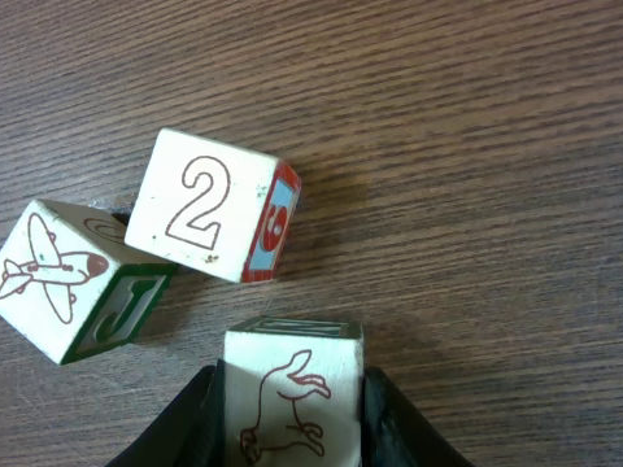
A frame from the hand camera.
The true width of the airplane cube near (73, 286) is 4.1 centimetres.
The camera is separated from the cream picture cube near (292, 357) by 8.6 centimetres.
Measured point to point, the cream picture cube near (292, 357) and the airplane cube near (73, 286) are 5.5 centimetres apart.
